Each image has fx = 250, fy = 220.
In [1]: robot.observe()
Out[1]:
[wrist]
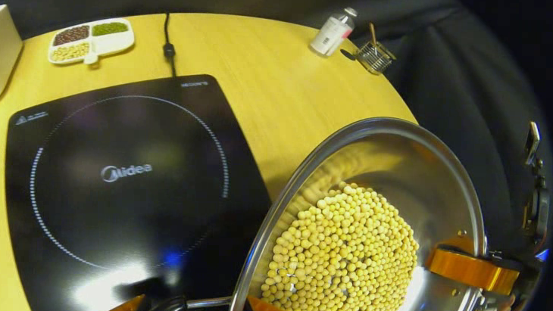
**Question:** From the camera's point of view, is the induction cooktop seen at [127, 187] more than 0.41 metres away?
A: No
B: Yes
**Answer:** A

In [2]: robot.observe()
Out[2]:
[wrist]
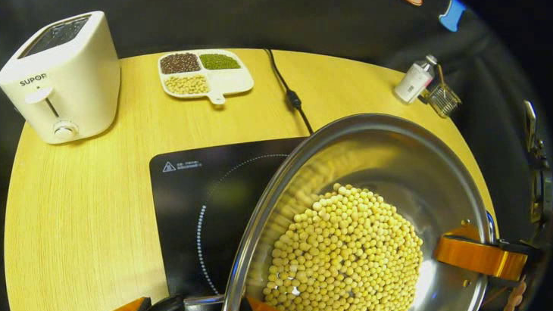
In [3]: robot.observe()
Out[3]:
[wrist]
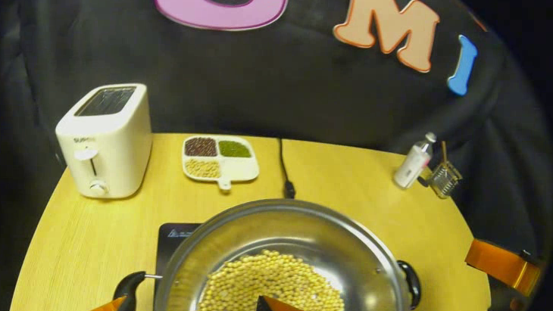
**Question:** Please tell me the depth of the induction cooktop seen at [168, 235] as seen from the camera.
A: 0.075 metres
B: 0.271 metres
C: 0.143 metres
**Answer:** B

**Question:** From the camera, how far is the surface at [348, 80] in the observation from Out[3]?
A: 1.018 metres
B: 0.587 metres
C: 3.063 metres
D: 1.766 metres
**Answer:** B

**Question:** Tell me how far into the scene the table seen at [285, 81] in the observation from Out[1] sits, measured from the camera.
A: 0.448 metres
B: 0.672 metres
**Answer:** A

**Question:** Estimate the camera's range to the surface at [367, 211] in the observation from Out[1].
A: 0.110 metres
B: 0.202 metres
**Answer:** B

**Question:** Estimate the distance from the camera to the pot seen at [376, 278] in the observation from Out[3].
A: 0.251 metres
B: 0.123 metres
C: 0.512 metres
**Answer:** A

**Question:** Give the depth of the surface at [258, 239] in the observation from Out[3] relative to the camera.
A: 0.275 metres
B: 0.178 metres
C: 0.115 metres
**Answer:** A

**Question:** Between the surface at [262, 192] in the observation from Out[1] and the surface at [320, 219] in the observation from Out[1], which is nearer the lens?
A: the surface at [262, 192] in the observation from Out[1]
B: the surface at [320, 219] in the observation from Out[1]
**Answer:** B

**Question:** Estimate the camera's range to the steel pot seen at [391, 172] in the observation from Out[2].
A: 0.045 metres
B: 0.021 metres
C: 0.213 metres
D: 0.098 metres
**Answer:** C

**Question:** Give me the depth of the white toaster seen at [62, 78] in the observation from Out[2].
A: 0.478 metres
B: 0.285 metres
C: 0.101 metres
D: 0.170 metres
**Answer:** D

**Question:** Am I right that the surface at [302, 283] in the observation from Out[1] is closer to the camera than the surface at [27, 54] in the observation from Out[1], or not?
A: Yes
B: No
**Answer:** A

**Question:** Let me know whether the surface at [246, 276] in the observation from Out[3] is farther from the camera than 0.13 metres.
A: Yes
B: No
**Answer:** A

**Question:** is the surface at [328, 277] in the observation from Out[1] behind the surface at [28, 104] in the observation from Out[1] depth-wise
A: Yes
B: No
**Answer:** B

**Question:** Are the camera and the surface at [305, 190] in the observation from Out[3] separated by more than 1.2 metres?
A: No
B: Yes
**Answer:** A

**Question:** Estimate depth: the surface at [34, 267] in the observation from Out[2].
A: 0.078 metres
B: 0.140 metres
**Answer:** B

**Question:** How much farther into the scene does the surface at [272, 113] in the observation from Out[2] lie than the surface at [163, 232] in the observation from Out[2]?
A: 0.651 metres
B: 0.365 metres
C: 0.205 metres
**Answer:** C

